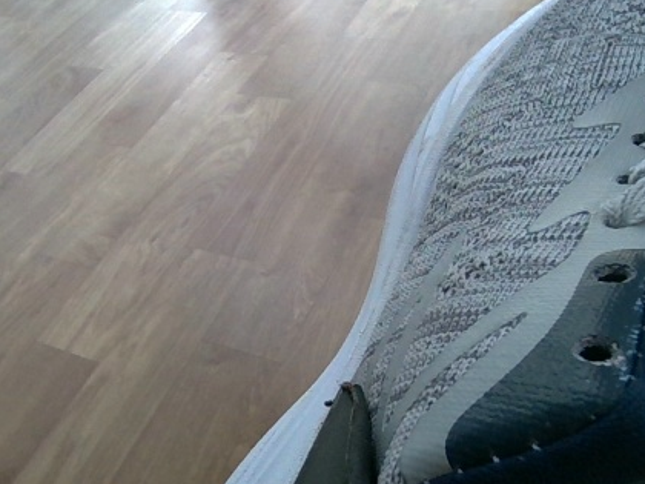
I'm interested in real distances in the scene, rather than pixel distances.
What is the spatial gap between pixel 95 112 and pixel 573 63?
1.183m

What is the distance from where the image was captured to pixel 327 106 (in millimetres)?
1059

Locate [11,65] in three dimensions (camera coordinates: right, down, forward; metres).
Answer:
(-0.713, -0.404, 1.412)

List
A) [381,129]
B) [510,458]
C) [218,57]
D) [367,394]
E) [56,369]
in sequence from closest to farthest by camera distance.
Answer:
1. [510,458]
2. [367,394]
3. [56,369]
4. [381,129]
5. [218,57]

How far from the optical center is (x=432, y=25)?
46.48 inches

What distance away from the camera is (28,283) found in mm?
897

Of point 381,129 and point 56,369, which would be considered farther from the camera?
point 381,129

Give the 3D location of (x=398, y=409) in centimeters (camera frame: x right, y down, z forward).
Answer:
(1.0, 2.1, 7.7)

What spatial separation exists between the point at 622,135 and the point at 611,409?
0.218 ft

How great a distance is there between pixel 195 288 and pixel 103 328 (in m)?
0.132

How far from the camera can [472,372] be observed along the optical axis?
0.072m

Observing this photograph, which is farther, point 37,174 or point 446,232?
point 37,174

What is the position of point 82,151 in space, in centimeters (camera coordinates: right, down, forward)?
(-43.3, -16.3, 110.9)

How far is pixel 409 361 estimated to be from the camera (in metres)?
0.086

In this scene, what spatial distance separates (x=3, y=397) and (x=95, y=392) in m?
0.129

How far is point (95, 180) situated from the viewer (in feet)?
3.402

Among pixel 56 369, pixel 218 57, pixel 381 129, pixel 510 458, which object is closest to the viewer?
pixel 510 458

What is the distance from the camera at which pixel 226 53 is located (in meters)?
1.256

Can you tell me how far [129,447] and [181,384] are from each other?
9.1cm

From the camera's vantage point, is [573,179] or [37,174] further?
[37,174]

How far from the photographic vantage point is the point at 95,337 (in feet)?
2.629

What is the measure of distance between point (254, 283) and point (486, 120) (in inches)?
27.01

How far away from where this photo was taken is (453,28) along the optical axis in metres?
1.157
